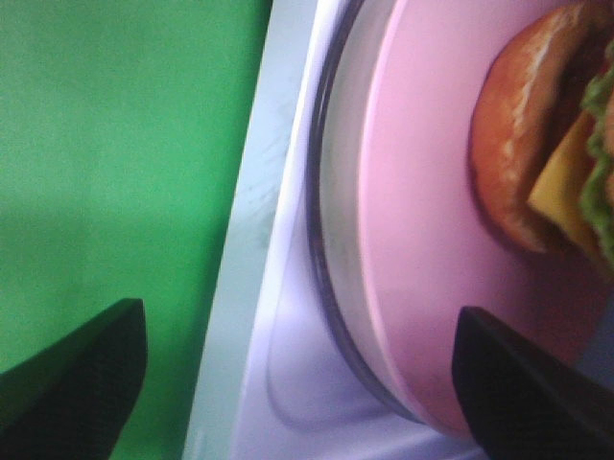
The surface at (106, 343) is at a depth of 9.5 centimetres.
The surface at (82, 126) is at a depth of 16.1 centimetres.
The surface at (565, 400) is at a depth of 8.0 centimetres.
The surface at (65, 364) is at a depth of 8.3 centimetres.
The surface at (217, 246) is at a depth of 19.9 centimetres.
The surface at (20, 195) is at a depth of 15.2 centimetres.
